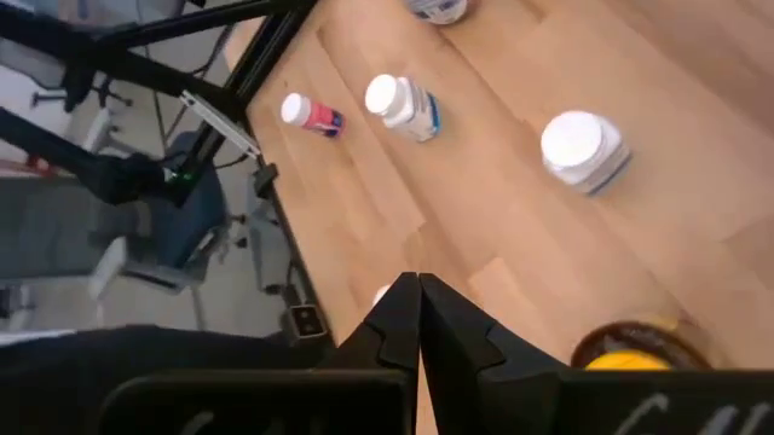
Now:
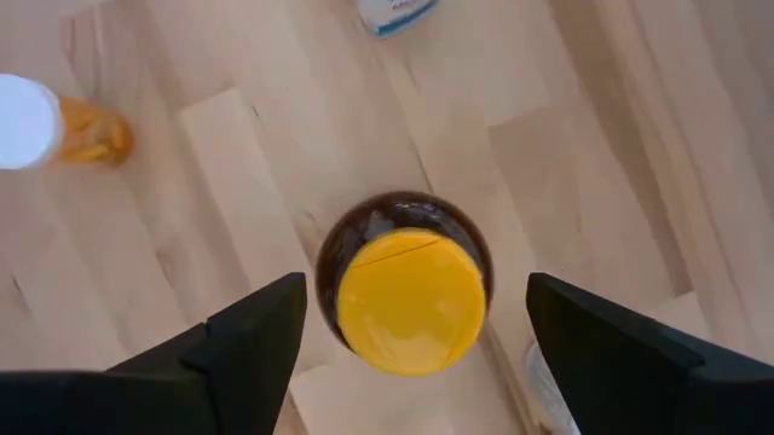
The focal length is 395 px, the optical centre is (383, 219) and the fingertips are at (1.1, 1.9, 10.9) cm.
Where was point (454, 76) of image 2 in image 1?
[669, 207]
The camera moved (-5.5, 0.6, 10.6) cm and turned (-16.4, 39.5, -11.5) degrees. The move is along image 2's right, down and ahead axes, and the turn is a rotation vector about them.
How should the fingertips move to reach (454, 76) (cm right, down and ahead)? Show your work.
In image 1: (669, 207)
Lens distortion: small
With the camera's turn undone = (669, 207) rotated by (16.4, -39.5, 11.5) degrees = (370, 124)
Parallax in x = 370 - 454 = -84 px
Pixels from centre = 370 - 383 = -13 px
Depth = (focal length * move right - pixels from centre * move ahead) / parallax = (395 * (-5.5) - (-13) * 10.6) / (-84) = (-2172.5 - (-137.8)) / (-84) = -2034.7 / (-84) = 24.2 cm
Right of the camera = (x - centre x) * depth / focal length = (454 - 383) * 24.2 / 395 = 4.3 cm
Down from the camera = (y - centre y) * depth / focal length = (76 - 219) * 24.2 / 395 = -8.8 cm
Offset = (right, down, depth) - fingertips = (4.3, -8.8, 24.2) - (1.1, 1.9, 10.9) = (3.2, -10.7, 13.3) cm
Would the fingertips close on that exact spot? no
